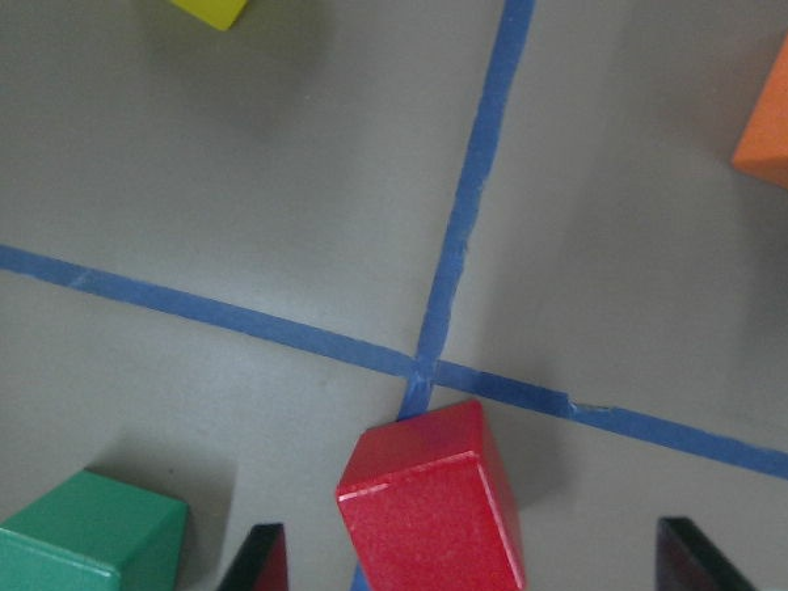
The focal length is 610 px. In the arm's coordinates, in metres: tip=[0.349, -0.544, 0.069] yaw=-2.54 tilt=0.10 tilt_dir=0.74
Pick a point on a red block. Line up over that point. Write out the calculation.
Red block: pixel (424, 494)
Spot straight below the gripper: (469, 493)
Error right in the image ≈ -0.014 m
Error up in the image ≈ 0.000 m
Image right, in the arm's axes = (cos(yaw), sin(yaw)) = (cos(-2.54), sin(-2.54)) = (-0.824, -0.566)
Image up, in the arm's axes = (-sin(yaw), cos(yaw)) = (0.566, -0.824)
Move = error right · image right + error up · image up = -0.014 · (-0.824, -0.566) + 0.000 · (0.566, -0.824) = (0.012, 0.008) m
Goal = tip + move = (0.349, -0.544) + (0.012, 0.008) = (0.361, -0.536) m
Length of the move = √(0.012² + 0.008²) = 0.014 m
Already lined up (within 0.02 m)? 0.014 < 0.02, so yes
